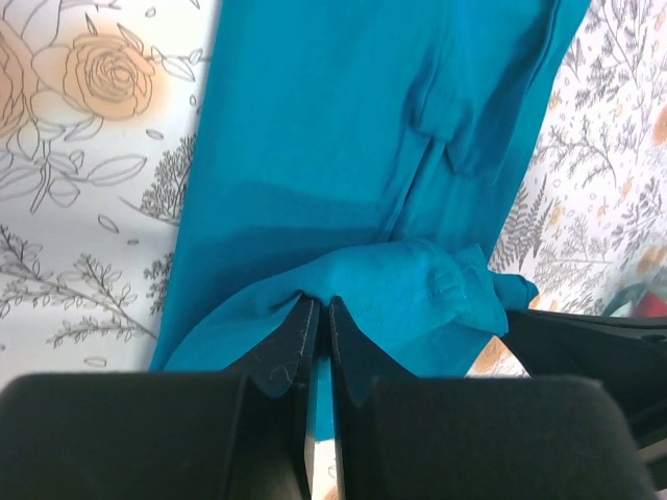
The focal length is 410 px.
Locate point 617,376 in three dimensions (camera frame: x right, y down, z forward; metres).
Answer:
(0.148, 0.062, 0.204)

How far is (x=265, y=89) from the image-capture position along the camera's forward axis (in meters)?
0.16

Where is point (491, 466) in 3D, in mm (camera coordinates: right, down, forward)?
(12, 15, 29)

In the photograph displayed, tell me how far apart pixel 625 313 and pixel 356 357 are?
1.626 feet

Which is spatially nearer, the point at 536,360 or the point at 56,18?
the point at 56,18

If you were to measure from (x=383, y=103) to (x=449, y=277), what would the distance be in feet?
0.29

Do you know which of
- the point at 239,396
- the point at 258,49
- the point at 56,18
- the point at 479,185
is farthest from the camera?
the point at 479,185

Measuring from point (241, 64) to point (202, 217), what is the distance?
0.199 ft

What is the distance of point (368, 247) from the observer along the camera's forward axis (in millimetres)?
182

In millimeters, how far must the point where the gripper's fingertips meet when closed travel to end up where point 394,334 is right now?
43

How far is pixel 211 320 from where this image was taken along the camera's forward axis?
16.7cm

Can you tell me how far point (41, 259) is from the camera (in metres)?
0.14

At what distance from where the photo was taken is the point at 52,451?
2.9cm

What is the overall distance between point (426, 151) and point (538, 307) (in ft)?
0.76

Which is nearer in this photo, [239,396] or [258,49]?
[239,396]

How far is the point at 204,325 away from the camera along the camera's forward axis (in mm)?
167

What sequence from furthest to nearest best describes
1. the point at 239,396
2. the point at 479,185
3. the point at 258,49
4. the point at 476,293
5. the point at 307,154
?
the point at 479,185
the point at 476,293
the point at 307,154
the point at 258,49
the point at 239,396

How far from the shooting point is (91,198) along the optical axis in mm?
144

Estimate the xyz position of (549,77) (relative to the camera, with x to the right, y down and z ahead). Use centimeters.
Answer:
(13.3, -10.5, 24.0)

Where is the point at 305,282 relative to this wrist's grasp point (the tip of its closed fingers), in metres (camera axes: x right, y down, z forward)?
(-0.006, -0.007, 0.008)

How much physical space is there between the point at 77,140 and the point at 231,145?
0.05 m

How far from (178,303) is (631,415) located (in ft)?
0.72

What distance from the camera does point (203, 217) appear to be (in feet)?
0.54

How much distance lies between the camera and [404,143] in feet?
0.68

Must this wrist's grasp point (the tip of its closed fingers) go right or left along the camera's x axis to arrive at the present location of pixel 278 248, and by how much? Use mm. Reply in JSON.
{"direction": "left", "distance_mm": 20}

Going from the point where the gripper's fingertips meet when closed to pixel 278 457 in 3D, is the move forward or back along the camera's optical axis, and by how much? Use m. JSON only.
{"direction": "back", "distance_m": 0.094}

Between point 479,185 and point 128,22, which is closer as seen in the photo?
point 128,22
